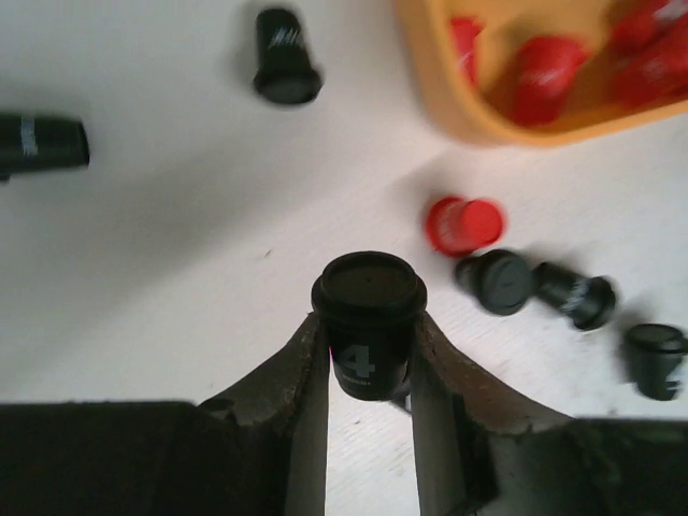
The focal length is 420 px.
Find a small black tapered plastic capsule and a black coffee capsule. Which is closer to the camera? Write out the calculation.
Small black tapered plastic capsule: at (369, 296), depth ≈ 12.4 cm
Black coffee capsule: at (656, 346), depth ≈ 25.5 cm
Comparison: 12.4 < 25.5
Closer to the camera: small black tapered plastic capsule
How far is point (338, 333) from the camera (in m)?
0.124
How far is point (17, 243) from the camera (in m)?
0.215
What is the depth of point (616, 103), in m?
0.257
